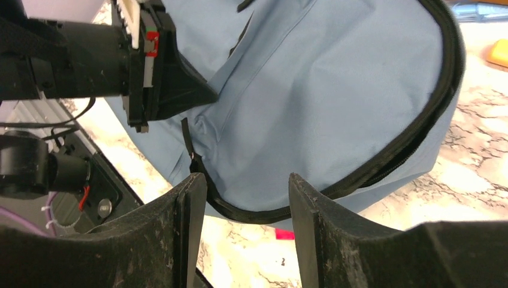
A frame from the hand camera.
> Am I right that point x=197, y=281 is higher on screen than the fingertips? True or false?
false
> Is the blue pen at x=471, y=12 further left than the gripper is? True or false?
false
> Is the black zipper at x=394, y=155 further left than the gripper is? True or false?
false
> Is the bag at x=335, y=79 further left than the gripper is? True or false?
false
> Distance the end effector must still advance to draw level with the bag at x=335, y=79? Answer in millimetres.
118
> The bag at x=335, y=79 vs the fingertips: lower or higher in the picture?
higher
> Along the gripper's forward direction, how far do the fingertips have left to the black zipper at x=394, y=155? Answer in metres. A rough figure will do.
0.04
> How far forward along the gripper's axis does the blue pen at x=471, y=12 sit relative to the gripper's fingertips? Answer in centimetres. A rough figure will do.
21
